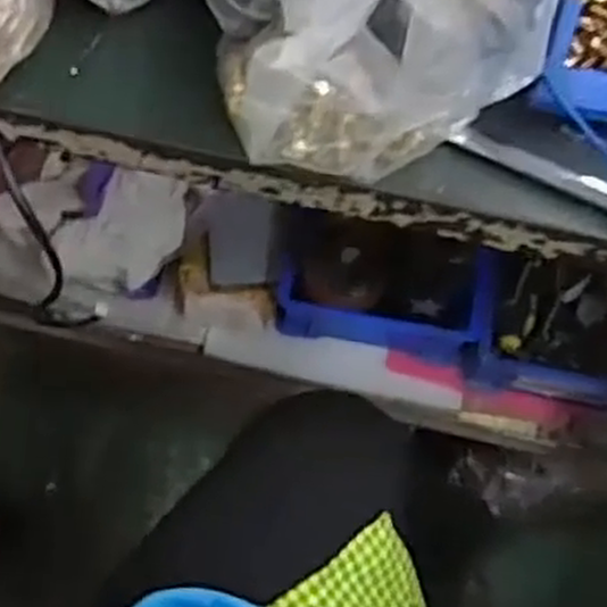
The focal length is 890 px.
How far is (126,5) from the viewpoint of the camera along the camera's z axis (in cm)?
61.0

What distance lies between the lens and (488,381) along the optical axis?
0.979 metres

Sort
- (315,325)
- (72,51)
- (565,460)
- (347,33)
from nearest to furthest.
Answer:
(347,33) < (72,51) < (315,325) < (565,460)

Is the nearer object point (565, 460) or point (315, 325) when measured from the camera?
point (315, 325)

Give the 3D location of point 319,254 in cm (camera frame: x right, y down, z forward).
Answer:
(1.3, -5.0, 90.1)

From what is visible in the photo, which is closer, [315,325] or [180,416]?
[315,325]

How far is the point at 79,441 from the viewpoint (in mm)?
1223

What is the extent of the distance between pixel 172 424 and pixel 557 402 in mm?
521

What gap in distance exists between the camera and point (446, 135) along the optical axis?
1.972 ft

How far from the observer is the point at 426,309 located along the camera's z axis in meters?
0.937

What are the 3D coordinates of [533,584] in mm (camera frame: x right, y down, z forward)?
(291, 365, 1222)

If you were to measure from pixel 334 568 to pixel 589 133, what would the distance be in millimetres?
327

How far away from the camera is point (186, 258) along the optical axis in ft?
3.137

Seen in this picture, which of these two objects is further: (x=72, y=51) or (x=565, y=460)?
(x=565, y=460)

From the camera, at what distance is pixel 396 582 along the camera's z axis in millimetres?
644

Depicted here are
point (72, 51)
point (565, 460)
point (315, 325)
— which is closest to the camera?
point (72, 51)

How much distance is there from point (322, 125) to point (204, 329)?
42.3 centimetres

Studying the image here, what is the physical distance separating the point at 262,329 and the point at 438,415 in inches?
8.18

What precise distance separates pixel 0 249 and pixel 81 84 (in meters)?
0.430

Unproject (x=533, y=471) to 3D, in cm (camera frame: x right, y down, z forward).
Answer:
(29.4, 21.9, 123.3)

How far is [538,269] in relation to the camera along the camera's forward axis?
0.964m

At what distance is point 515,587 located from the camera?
1.228 m

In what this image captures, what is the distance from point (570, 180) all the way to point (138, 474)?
0.808m
